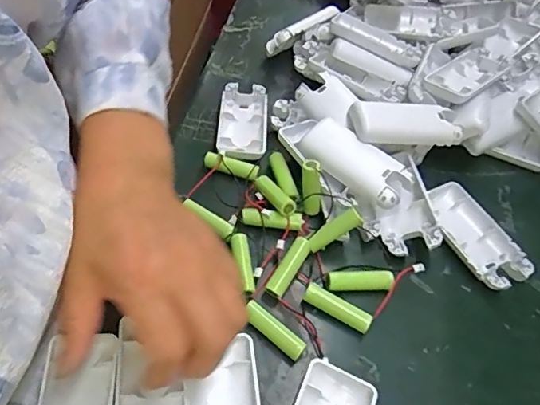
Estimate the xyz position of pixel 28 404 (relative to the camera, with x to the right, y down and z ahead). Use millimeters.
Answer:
(-159, 132, 298)

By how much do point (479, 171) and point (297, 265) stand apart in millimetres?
218

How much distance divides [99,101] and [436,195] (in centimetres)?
29.7

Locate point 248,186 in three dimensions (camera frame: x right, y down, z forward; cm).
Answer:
(-2.0, -1.5, 41.8)

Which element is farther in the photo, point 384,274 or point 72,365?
point 384,274

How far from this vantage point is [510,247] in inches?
16.07

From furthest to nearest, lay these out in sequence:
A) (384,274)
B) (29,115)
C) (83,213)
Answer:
(384,274), (83,213), (29,115)

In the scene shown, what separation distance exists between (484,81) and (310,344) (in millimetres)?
312

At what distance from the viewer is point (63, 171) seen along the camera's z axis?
0.861 feet

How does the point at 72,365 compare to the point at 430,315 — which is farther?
the point at 430,315

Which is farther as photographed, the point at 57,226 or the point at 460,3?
the point at 460,3

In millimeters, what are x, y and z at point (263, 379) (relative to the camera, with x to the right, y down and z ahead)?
(-6, 119, 324)

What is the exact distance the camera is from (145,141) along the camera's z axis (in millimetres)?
298

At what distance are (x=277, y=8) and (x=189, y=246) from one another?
0.437 m

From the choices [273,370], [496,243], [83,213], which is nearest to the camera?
[83,213]

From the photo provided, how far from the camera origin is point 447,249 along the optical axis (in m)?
0.406

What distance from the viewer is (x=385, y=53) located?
48.2 centimetres

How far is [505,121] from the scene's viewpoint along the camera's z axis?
0.477m

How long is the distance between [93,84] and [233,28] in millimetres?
295

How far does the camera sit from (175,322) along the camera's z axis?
0.823 feet

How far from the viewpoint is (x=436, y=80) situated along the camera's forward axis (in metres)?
0.466

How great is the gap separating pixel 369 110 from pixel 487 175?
0.141 meters

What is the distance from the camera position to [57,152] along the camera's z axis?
0.851 feet
